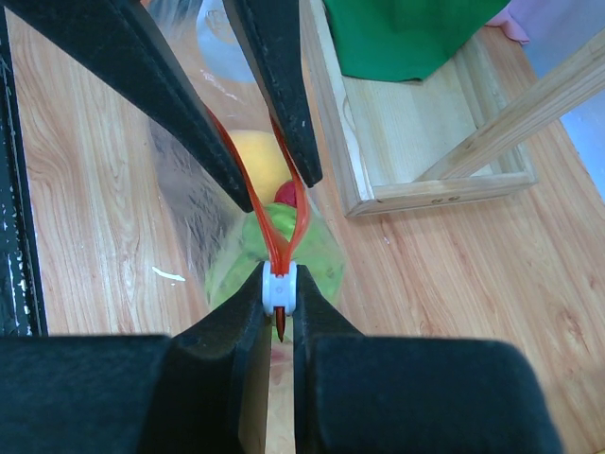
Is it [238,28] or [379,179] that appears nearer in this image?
[238,28]

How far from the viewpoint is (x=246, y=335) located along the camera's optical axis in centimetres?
7.9

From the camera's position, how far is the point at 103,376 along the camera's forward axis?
0.102 ft

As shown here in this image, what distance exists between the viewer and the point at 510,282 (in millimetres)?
450

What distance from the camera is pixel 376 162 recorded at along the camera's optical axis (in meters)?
0.454

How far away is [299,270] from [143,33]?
0.088 metres

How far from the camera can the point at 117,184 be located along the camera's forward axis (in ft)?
1.250

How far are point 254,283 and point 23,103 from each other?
413mm

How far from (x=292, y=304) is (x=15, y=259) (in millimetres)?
357

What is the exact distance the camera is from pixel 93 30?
0.238ft

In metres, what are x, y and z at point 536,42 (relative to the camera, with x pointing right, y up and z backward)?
(0.379, 0.292, -0.582)

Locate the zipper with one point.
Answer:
(274, 241)

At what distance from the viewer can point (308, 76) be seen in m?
0.478

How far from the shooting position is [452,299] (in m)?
0.425

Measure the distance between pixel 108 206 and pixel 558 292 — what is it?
54.0 cm

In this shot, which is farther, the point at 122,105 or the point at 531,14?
the point at 531,14

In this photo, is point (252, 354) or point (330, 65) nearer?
point (252, 354)

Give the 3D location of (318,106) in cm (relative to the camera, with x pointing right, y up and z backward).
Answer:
(2.3, 14.9, -46.3)
